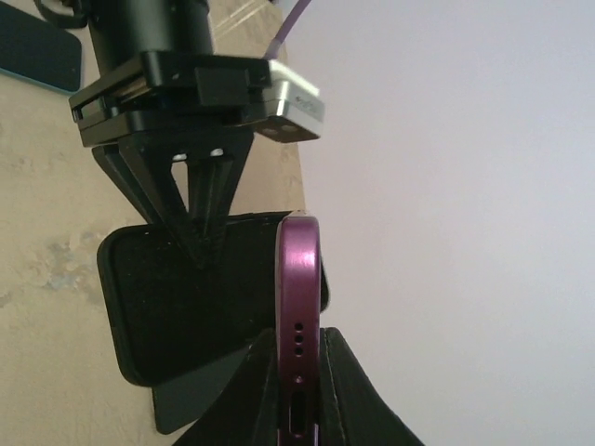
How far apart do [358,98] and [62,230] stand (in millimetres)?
499

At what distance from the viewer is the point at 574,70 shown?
17.91 inches

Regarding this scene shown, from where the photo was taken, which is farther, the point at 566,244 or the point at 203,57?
the point at 566,244

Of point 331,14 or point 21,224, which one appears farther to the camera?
point 331,14

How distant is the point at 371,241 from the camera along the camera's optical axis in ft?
2.025

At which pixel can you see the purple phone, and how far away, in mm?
(297, 307), 73 mm

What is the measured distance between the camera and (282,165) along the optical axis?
26.15 inches

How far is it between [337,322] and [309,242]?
607 millimetres

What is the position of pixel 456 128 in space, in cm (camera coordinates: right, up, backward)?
(23.6, 13.8, -54.0)

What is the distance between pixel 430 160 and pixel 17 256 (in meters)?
0.530

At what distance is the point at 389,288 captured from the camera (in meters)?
0.595

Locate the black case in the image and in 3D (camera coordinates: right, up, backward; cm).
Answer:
(168, 307), at (-6.4, -4.3, -18.0)

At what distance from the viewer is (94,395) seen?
34.8 centimetres

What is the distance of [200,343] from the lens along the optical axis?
18.7cm

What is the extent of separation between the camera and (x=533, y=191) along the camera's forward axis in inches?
18.78

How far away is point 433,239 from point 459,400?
0.235 m

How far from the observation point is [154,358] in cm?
17.0

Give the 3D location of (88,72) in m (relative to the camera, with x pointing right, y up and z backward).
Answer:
(-0.233, 0.166, -0.402)
